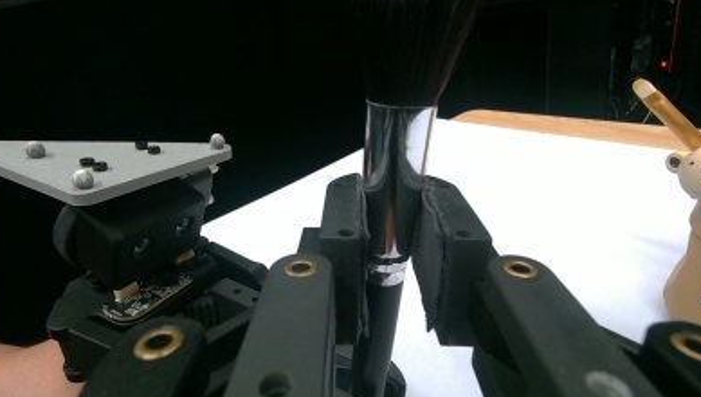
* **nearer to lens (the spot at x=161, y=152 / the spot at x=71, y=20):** the spot at x=161, y=152
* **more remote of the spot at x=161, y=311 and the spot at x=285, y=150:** the spot at x=285, y=150
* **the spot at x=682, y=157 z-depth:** 17.0cm
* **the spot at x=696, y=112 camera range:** 142.0cm
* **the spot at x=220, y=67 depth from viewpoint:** 97.2cm
